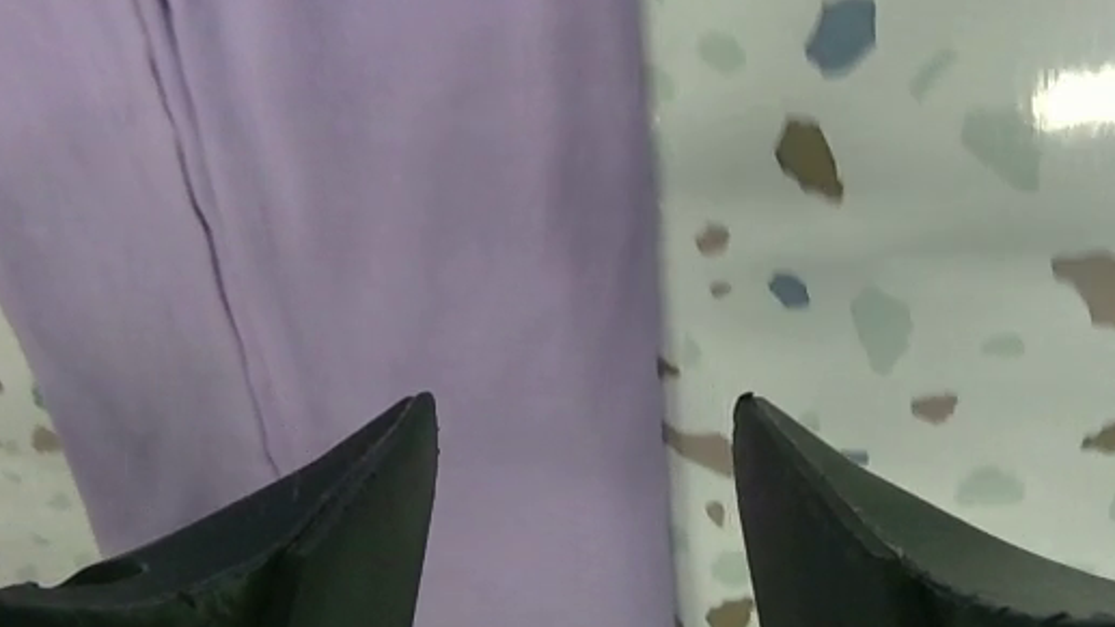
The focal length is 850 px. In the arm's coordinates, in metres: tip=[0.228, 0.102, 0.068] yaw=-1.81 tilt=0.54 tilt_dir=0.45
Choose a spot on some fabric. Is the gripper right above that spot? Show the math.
Fabric: pixel (294, 35)
Where the gripper would land: (676, 274)
Offset right in the image ≈ -0.098 m
Offset up in the image ≈ 0.050 m
Image right, in the arm's axes = (cos(yaw), sin(yaw)) = (cos(-1.81), sin(-1.81)) = (-0.237, -0.972)
Image up, in the arm's axes = (-sin(yaw), cos(yaw)) = (0.972, -0.237)
Move = offset right * image right + offset up * image up = -0.098 * (-0.237, -0.972) + 0.050 * (0.972, -0.237) = (0.072, 0.083) m
New position = tip + move = (0.228, 0.102) + (0.072, 0.083) = (0.300, 0.185) m
Distance to move = sqrt(0.072^2 + 0.083^2) = 0.110 m
Lined up (within 0.02 m)? 0.110 >= 0.02, so no
